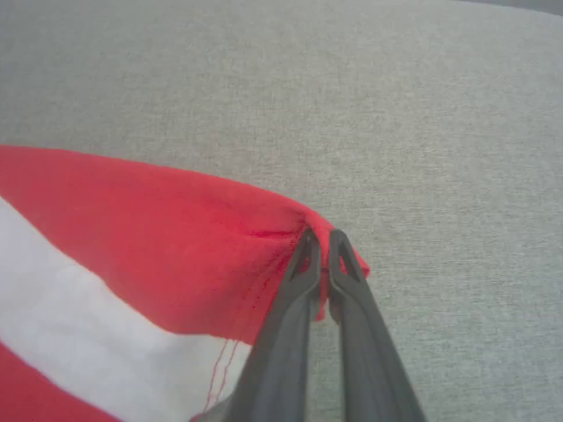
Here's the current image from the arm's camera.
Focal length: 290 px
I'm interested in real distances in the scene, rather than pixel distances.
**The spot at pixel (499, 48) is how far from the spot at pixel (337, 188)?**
Approximately 21.2 centimetres.

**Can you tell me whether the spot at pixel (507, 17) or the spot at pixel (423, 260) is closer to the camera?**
The spot at pixel (423, 260).

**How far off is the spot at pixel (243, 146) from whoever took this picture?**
Approximately 18.2 centimetres.

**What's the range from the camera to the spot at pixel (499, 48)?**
Approximately 22.8 centimetres.

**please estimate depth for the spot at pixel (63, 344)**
Approximately 13.8 centimetres.

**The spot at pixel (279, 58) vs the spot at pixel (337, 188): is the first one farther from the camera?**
Yes.

